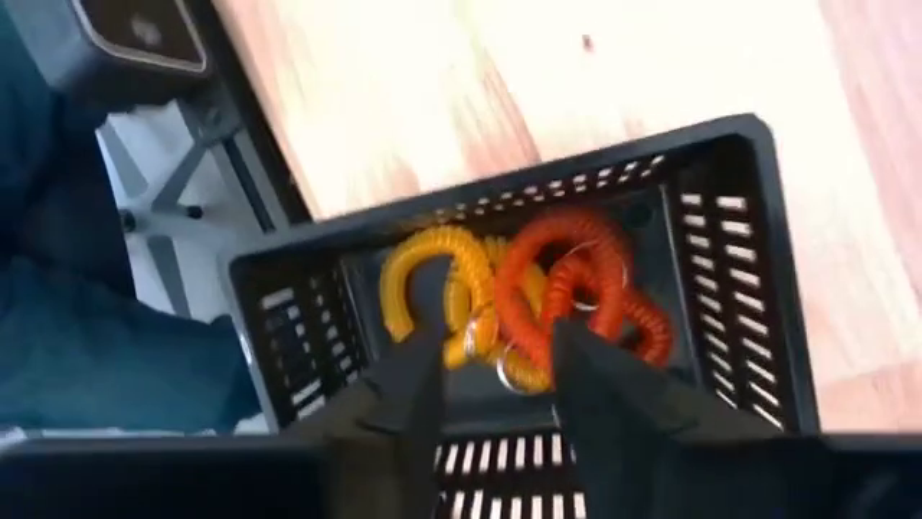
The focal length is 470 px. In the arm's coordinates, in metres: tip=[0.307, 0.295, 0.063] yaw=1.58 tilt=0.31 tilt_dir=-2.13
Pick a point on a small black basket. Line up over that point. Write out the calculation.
Small black basket: at (728, 290)
Spot straight below the gripper: (533, 276)
Error right in the image ≈ 0.059 m
Error up in the image ≈ 0.003 m
Image right, in the arm's axes = (cos(yaw), sin(yaw)) = (cos(1.58), sin(1.58)) = (-0.009, 1.000)
Image up, in the arm's axes = (-sin(yaw), cos(yaw)) = (-1.000, -0.009)
Move = error right · image right + error up · image up = 0.059 · (-0.009, 1.000) + 0.003 · (-1.000, -0.009) = (-0.004, 0.059) m
Goal = tip + move = (0.307, 0.295) + (-0.004, 0.059) = (0.303, 0.354) m
Distance to move = √((-0.004)² + 0.059²) = 0.059 m
Already lined up (within 0.02 m)? 0.059 ≥ 0.02, so no
